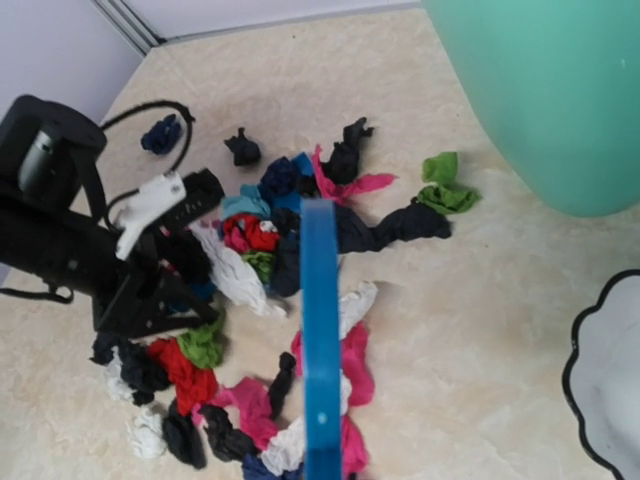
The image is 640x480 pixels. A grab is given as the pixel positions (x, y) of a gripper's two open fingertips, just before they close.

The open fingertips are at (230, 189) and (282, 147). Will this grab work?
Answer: No

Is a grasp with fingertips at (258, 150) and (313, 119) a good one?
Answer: No

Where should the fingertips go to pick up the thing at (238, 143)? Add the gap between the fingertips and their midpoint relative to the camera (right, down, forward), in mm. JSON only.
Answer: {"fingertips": [[228, 164], [262, 136]], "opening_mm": 49, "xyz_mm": [-77, -100, 556]}

